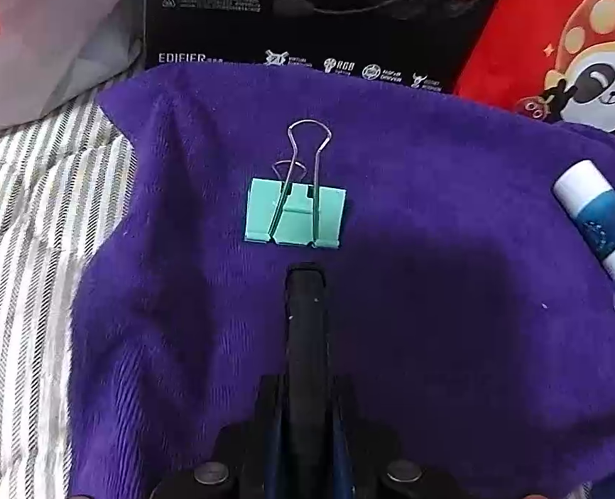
Q1. In this image, which is closer: the surface at (365, 303) or the surface at (351, 38)?
A1. the surface at (365, 303)

Q2. what is distance between the surface at (365, 303) and the surface at (263, 8)
(in mm)
A2. 171 millimeters

Q3. Estimate the true distance between the surface at (479, 34) and the surface at (351, 38). (in mm)
A3. 87 millimeters

